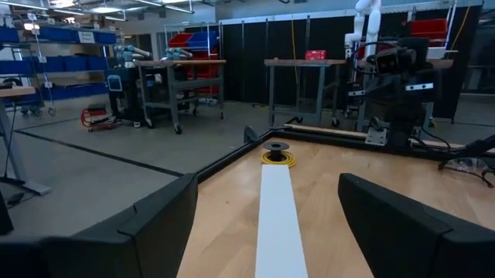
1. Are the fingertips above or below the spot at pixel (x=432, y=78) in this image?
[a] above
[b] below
[b] below
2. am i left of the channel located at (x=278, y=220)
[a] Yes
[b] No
[a] Yes
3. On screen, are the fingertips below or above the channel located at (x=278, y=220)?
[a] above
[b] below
[a] above
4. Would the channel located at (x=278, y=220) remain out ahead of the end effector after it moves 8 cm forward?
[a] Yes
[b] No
[a] Yes
